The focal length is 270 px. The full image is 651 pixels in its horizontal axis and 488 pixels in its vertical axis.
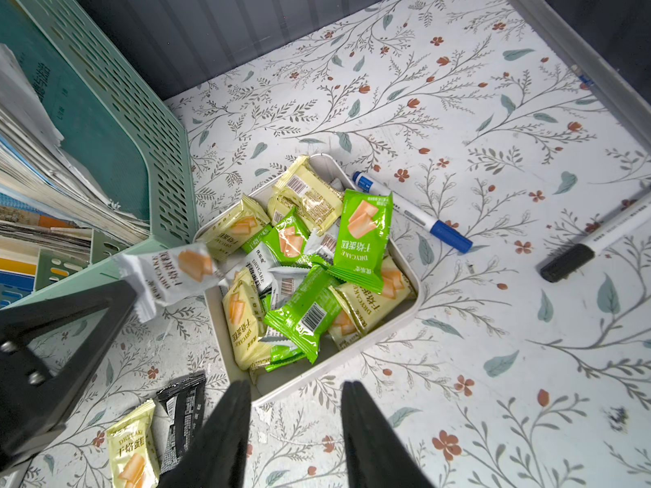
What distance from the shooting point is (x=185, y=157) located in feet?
1.39

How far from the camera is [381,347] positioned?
276mm

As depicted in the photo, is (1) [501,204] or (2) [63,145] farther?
(1) [501,204]

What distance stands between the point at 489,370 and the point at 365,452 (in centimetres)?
23.0

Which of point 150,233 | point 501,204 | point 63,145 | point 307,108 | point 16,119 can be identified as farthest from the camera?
point 307,108

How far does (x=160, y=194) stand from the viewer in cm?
31.5

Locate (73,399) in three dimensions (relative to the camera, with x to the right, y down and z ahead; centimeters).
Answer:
(-13.7, 7.9, 13.6)

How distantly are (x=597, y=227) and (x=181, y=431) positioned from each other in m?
0.42

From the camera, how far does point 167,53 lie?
18.87 inches

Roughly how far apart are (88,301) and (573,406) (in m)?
0.36

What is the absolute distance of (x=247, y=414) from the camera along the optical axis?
0.09 m

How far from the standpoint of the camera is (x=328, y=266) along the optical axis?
11.01 inches

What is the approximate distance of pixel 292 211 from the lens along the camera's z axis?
0.970 feet

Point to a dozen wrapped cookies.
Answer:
[363, 232]

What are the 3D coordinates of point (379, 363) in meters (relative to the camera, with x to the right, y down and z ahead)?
(0.049, 0.107, 0.270)

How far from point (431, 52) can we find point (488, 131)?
0.15 metres

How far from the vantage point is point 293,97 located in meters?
0.43

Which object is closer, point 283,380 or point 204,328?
point 283,380
